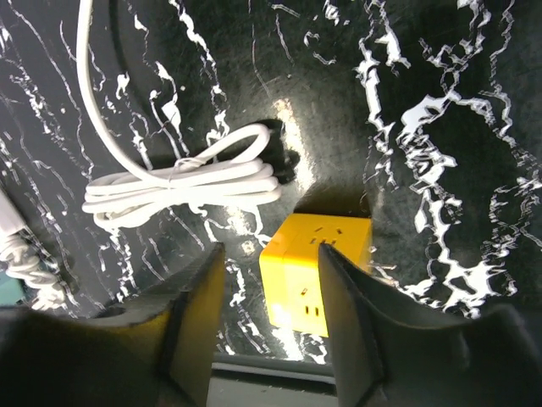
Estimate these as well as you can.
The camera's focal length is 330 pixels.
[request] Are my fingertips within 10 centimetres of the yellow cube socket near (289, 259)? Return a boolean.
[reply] True
